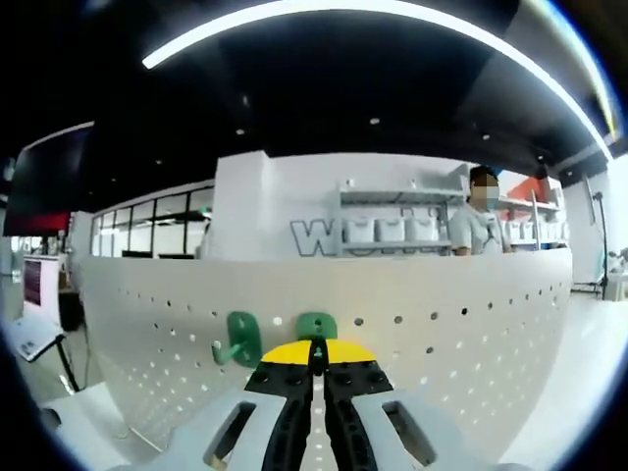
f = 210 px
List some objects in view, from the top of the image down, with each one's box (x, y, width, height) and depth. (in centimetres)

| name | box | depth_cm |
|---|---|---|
| metal shelf | [340, 189, 125, 16] | 218.6 |
| white storage bin | [375, 218, 30, 24] | 195.6 |
| white storage bin | [405, 218, 35, 23] | 191.1 |
| white storage bin | [345, 218, 29, 25] | 194.9 |
| metal shelf | [341, 240, 110, 10] | 197.1 |
| green plastic hook | [212, 311, 50, 57] | 12.9 |
| green plastic hook | [296, 312, 42, 28] | 12.4 |

